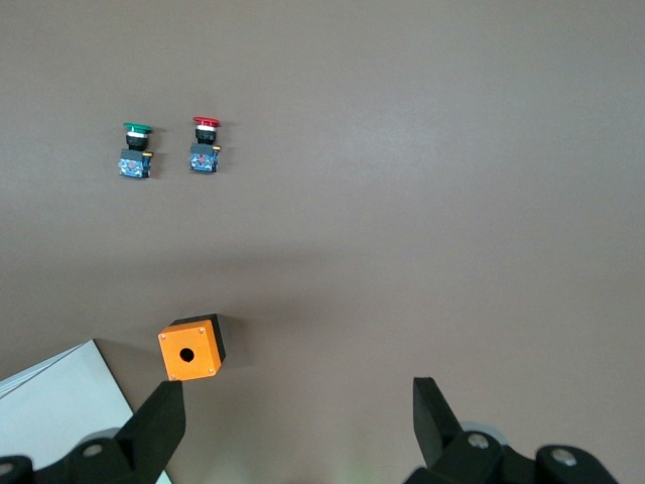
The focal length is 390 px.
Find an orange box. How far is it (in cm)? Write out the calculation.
Location: (191, 343)
Opposite edges: (163, 355), (222, 342)
Span in the image = √((222 − 163)² + (355 − 342)²) = 60 px
Physical span ≈ 8.7 cm
Distance from the camera = focal length × physical span ÷ span in the image = 390 × 8.7 ÷ 60 = 56.5 cm
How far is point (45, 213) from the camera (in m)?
0.610
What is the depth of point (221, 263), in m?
0.619
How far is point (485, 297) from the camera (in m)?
0.622
